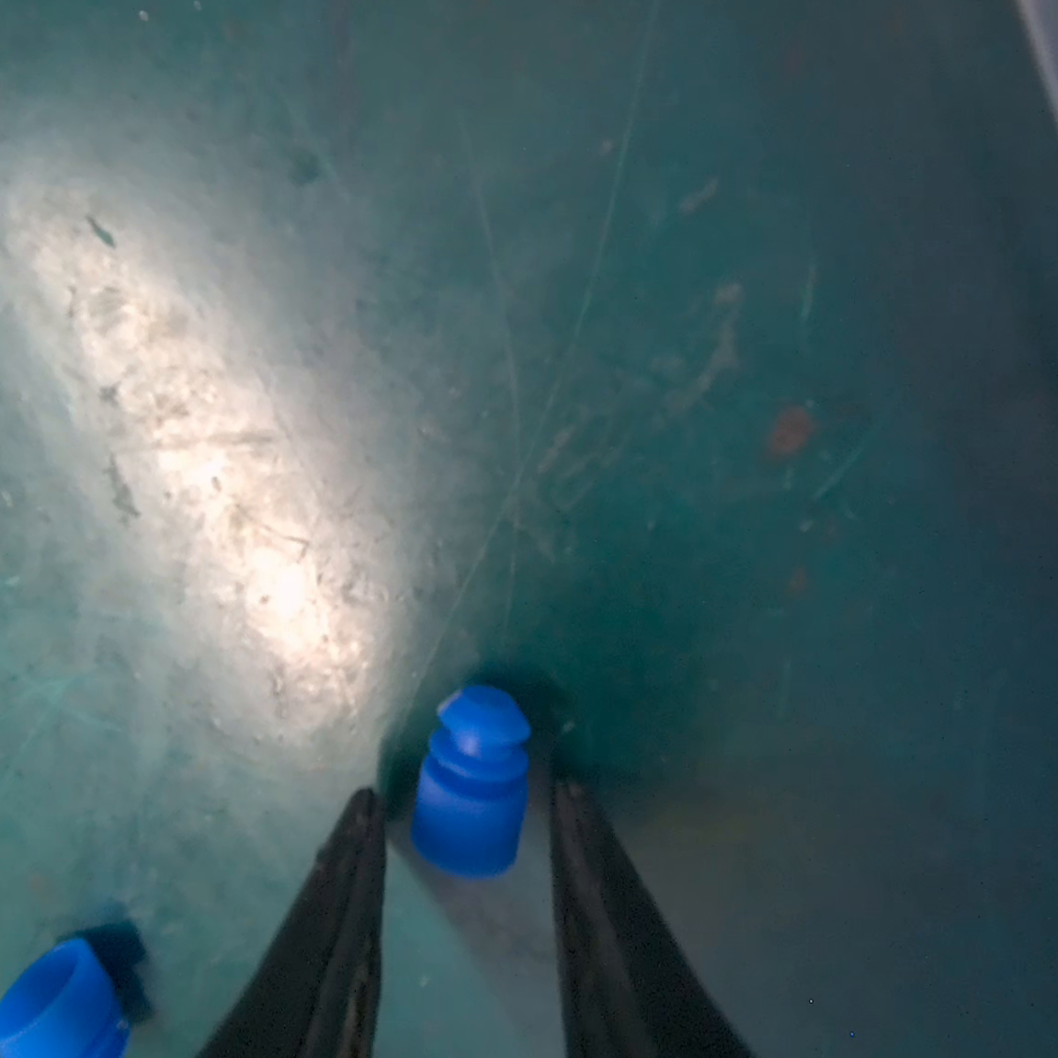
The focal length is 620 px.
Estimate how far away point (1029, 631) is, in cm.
8.4
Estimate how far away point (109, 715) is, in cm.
10.3
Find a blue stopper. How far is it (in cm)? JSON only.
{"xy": [468, 817], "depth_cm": 8.3}
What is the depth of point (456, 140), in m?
0.083
